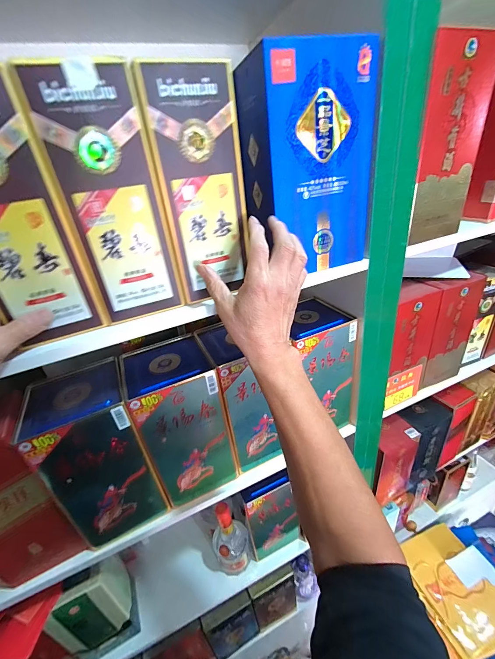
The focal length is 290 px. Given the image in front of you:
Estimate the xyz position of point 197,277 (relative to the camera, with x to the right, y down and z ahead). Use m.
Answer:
(-0.067, -0.069, 0.392)

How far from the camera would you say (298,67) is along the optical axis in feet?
1.110

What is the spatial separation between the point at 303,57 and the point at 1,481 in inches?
25.60

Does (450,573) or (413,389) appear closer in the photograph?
(413,389)

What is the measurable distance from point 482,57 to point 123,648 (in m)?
1.333

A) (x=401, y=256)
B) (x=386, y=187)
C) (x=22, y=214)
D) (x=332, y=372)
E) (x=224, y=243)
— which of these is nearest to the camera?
(x=22, y=214)

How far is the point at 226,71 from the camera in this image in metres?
0.313

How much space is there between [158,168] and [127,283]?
5.33 inches

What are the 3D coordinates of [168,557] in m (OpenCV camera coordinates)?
(-0.217, 0.627, 0.806)

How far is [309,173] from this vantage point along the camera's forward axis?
0.395 metres

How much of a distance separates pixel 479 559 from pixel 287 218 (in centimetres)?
139.2

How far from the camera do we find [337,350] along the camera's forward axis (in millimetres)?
558

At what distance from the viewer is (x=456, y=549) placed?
1.088 metres

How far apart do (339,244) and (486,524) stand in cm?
183.7

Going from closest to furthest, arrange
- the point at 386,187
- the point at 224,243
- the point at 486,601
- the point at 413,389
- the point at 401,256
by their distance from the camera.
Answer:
the point at 224,243
the point at 386,187
the point at 401,256
the point at 413,389
the point at 486,601

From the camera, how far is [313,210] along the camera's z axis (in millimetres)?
418

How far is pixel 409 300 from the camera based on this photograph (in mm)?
598

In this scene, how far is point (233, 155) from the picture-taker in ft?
1.146

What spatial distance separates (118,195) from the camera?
0.319 metres

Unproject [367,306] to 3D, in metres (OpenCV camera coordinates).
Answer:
(0.217, -0.042, 0.530)

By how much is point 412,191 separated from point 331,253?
6.46 inches

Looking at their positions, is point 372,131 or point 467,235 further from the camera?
point 467,235
